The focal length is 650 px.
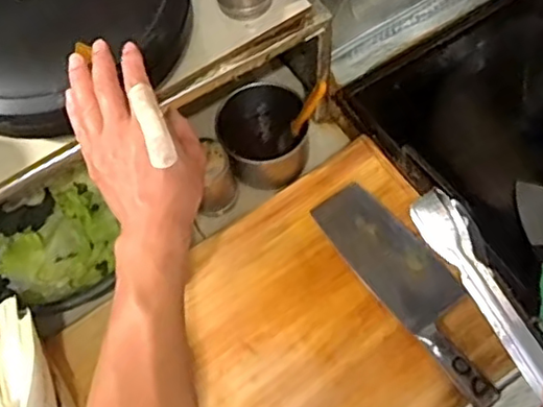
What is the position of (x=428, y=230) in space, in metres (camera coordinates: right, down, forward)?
(0.147, 0.024, 0.611)

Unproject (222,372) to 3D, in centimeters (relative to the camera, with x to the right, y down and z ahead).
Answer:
(-5.8, 19.8, 79.7)

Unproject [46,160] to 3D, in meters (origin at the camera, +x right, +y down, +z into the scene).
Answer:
(-0.240, -0.047, 0.694)

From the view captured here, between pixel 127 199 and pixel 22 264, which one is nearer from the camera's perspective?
pixel 127 199

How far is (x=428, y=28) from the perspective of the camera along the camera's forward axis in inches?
40.13

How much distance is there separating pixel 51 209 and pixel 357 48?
52.3 cm

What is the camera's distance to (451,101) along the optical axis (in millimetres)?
956

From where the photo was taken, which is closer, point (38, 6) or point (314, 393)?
point (38, 6)

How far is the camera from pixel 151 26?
24.18 inches

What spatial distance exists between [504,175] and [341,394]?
0.388 meters

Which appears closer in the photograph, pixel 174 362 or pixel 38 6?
pixel 174 362

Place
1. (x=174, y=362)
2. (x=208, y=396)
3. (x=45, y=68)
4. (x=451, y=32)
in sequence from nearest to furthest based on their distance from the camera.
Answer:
(x=174, y=362) < (x=45, y=68) < (x=208, y=396) < (x=451, y=32)

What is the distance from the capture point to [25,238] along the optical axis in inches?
34.79

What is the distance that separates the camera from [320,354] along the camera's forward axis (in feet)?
2.634

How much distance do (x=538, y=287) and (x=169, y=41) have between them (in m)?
0.518

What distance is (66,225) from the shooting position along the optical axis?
896mm

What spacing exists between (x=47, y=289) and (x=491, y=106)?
26.59 inches

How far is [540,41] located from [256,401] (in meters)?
0.655

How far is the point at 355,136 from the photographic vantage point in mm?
947

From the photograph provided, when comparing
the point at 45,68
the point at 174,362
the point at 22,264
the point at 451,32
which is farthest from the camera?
the point at 451,32

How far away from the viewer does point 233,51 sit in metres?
0.718

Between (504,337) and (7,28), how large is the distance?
0.552 meters

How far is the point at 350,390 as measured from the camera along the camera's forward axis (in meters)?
0.792
